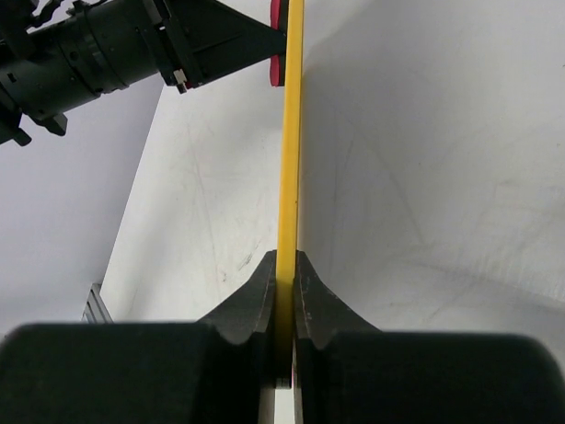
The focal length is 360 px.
**Question:** Farther one, the surface at [421, 18] or the surface at [289, 155]?
**Answer:** Of the surface at [421, 18] and the surface at [289, 155], the one with the larger depth is the surface at [421, 18].

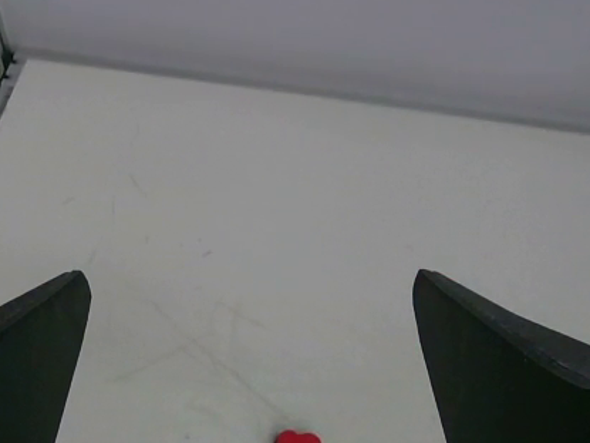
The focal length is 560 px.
**Question:** Farther one, the surface at [562, 398] or the surface at [431, 235]?
**Answer:** Of the surface at [562, 398] and the surface at [431, 235], the one with the larger depth is the surface at [431, 235].

